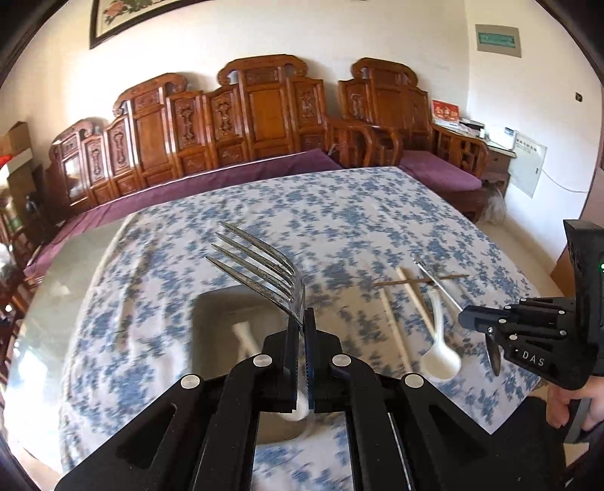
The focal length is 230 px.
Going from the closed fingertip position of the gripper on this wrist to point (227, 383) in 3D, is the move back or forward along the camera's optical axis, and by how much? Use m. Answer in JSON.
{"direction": "back", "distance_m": 0.063}

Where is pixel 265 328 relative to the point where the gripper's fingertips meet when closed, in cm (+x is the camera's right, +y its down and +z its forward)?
(-5.2, 6.8, 19.0)

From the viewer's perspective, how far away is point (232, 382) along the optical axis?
0.221ft

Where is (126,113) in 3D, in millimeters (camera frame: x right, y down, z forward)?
(-1076, -880, 912)

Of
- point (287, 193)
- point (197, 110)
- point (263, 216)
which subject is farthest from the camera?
point (197, 110)

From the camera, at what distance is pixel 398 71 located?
1.104 meters

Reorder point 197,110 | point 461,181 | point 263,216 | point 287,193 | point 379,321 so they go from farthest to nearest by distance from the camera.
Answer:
point 197,110
point 461,181
point 287,193
point 263,216
point 379,321

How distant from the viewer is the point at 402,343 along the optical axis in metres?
0.288

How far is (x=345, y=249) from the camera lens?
0.447m

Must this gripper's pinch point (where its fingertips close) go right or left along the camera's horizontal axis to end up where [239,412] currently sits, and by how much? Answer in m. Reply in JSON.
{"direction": "left", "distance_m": 0.018}

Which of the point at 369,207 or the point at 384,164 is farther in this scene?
the point at 384,164

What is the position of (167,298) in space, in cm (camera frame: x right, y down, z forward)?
(-24.4, 7.5, 36.9)

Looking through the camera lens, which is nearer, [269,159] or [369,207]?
[369,207]

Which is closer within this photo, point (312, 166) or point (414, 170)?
point (414, 170)

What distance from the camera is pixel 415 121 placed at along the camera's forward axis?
1300 millimetres

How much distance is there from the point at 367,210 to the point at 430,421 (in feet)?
1.798

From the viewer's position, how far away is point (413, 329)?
30.4cm

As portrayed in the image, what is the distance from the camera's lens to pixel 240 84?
3.376 ft

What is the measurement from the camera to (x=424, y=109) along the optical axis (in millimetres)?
1264

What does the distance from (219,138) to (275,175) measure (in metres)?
0.472

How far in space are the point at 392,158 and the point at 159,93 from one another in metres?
1.342

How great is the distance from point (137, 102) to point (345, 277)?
1.527 metres

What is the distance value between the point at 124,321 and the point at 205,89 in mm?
1337

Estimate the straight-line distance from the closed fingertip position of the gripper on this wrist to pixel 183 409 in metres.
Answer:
0.086

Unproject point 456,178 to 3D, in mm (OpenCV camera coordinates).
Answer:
(814, -416, 976)

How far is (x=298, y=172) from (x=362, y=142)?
0.335m

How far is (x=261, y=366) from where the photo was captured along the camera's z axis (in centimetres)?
7.7
